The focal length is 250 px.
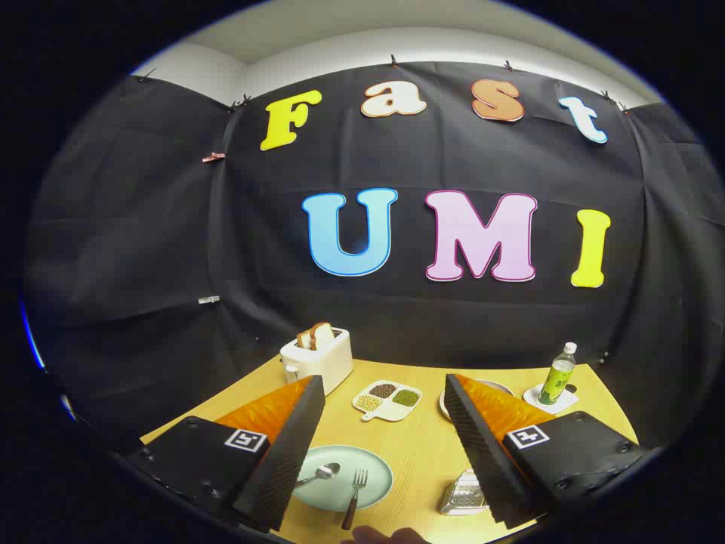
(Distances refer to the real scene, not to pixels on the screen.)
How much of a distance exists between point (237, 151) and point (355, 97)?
606 mm

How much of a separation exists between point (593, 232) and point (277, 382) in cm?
122.2

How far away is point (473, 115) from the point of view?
0.645m

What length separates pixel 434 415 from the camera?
49.1 cm

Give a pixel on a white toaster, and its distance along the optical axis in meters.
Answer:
[318, 359], 0.581 meters

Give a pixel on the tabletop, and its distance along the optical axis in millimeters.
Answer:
[425, 446], 385 millimeters

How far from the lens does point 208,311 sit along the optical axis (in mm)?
951

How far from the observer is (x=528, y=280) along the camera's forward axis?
67.1 cm

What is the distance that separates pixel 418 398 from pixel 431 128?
0.972 metres

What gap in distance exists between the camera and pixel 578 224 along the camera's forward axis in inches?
23.11

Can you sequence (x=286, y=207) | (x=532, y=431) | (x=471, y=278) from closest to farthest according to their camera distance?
(x=532, y=431)
(x=471, y=278)
(x=286, y=207)

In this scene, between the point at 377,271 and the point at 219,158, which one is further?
the point at 219,158

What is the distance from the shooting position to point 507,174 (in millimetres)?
647

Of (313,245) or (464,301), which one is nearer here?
(464,301)

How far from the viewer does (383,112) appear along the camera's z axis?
73.4 cm

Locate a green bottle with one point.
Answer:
[559, 374]

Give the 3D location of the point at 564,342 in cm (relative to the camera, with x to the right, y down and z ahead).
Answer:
(72.9, 29.0, 64.3)

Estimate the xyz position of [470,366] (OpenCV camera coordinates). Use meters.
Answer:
(0.381, 0.385, 0.763)

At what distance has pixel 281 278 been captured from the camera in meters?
0.940

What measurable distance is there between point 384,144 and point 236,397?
1035 millimetres
